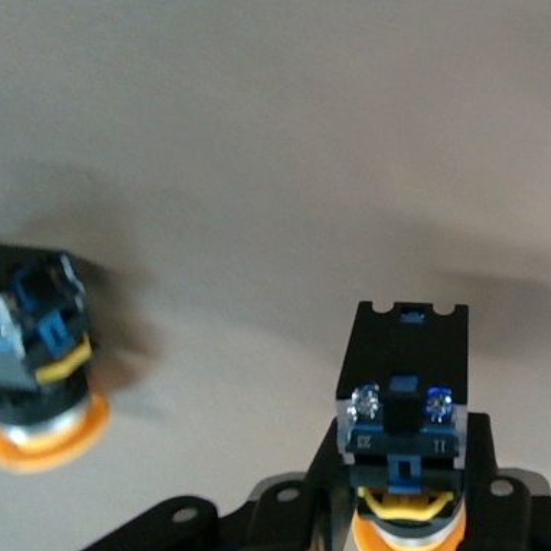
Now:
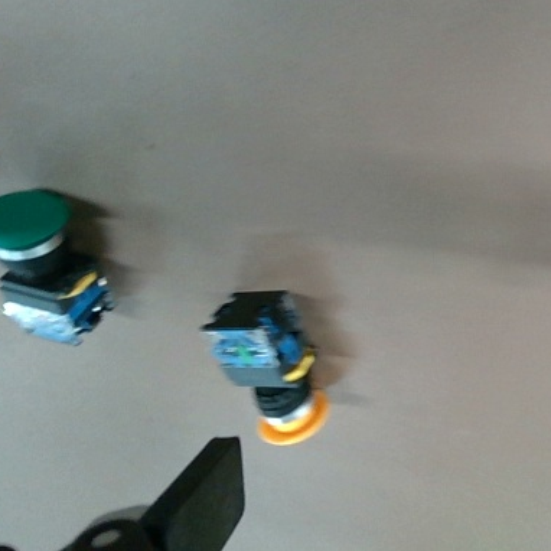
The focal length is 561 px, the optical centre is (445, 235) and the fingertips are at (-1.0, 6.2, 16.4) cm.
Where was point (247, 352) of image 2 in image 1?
out of view
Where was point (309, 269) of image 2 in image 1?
[108, 226]
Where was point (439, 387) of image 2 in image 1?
[264, 411]
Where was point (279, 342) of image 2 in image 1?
[35, 322]
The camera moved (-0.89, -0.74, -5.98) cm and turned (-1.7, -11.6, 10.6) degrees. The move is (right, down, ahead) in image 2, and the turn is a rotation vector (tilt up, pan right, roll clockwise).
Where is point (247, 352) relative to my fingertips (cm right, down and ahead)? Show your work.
Match in image 1: out of view, so can't triangulate
Depth ~ 26.6 cm
Right of the camera = (x - centre x) * depth / focal length = (247 - 445) * 26.6 / 561 = -9.4 cm
Down from the camera = (y - centre y) * depth / focal length = (352 - 235) * 26.6 / 561 = 5.5 cm
From the fingertips = (right, down, depth) - fingertips = (-9.4, 5.5, 26.6) - (-1.0, 6.2, 16.4) = (-8.4, -0.7, 10.2) cm
Would the fingertips close on that exact spot? no
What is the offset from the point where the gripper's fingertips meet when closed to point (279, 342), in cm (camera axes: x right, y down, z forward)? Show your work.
Match in image 1: (35, 322)
Lens distortion: small
Corrected for the turn = (35, 322) rotated by (1.7, 11.6, -10.6) degrees = (208, 352)
Shift in x = 208 - 279 = -71 px
Pixels from centre = 208 - 445 = -237 px
Depth = (focal length * move right - pixels from centre * move ahead) / shift = (561 * (-0.89) - (-237) * (-5.98)) / (-71) = (-499.29 - 1417.26) / (-71) = -1916.55 / (-71) = 27.0 cm
Right of the camera = (x - centre x) * depth / focal length = (279 - 445) * 27.0 / 561 = -8.0 cm
Down from the camera = (y - centre y) * depth / focal length = (342 - 235) * 27.0 / 561 = 5.1 cm
From the fingertips = (right, down, depth) - fingertips = (-8.0, 5.1, 27.0) - (-1.0, 6.2, 16.4) = (-7.0, -1.1, 10.6) cm
Would the fingertips close on that exact spot? no
